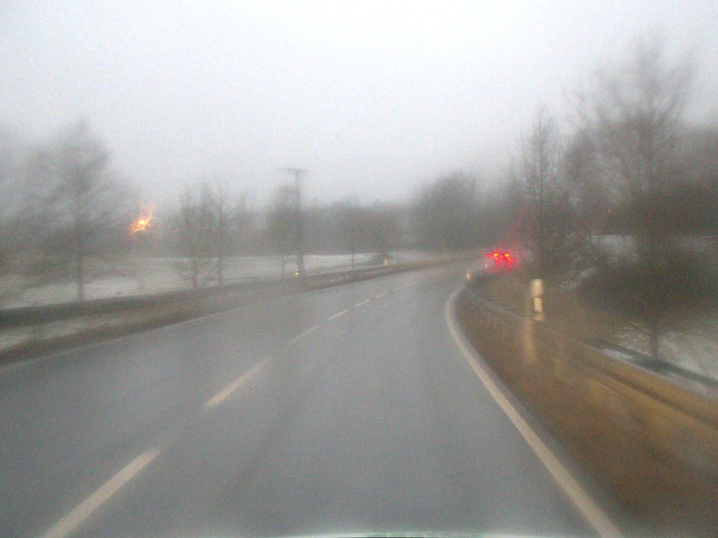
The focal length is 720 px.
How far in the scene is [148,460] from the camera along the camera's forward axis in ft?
18.6

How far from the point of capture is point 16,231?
2178 cm

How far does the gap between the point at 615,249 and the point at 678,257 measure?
5.17ft

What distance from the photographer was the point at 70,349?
12.4m

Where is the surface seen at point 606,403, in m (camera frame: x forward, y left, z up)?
(8.28, -2.86, -1.48)

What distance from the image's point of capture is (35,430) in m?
6.60

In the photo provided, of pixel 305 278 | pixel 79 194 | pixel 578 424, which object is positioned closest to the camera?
pixel 578 424

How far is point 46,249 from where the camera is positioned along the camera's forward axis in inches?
897

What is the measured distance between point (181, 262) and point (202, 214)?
2.68m

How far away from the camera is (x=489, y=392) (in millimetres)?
9262

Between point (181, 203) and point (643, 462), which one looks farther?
point (181, 203)

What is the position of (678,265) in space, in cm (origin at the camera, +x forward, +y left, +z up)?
(1812, -811, 8)

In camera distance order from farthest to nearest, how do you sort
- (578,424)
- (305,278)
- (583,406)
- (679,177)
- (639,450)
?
(305,278), (679,177), (583,406), (578,424), (639,450)

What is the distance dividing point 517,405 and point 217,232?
3011 cm

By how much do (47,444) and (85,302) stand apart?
8845mm

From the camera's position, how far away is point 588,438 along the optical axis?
674cm

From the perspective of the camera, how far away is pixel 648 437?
22.3ft

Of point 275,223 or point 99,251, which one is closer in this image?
point 275,223

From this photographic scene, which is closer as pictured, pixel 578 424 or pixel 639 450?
pixel 639 450

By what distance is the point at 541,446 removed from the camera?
6.39 m

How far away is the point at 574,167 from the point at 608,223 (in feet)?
6.62

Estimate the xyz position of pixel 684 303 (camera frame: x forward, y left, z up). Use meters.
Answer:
(19.66, -8.98, -0.92)

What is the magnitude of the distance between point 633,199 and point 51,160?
16155 millimetres
